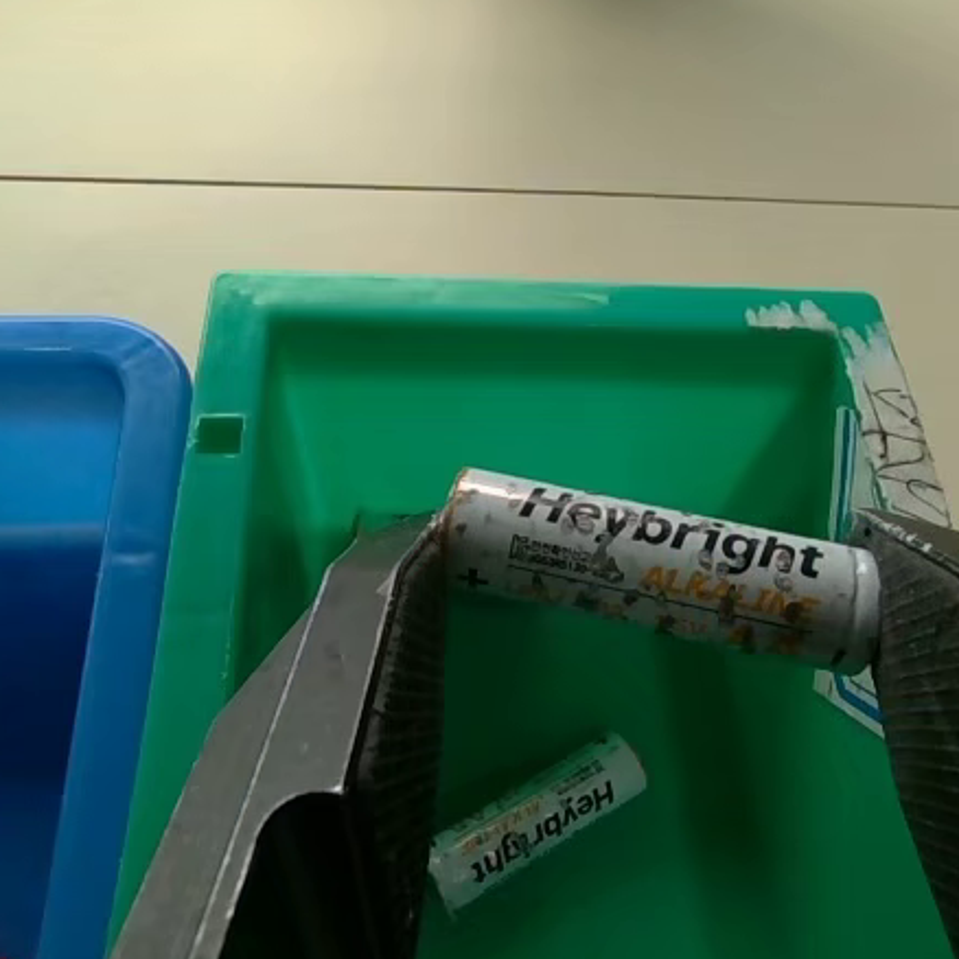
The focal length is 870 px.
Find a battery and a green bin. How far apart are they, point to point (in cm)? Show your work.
Battery: pixel (673, 572), depth ≈ 9.5 cm
Green bin: pixel (351, 386), depth ≈ 15.8 cm
Difference in the image plane ≈ 5.4 cm
Depth difference = 15.8 − 9.5 = 6.3 cm
Distance = √(difference in the image plane² + depth difference²) = √(5.4² + 6.3²) = 8.3 cm
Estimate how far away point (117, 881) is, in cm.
11.0
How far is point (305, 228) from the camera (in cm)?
25.7
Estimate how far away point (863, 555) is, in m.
0.10
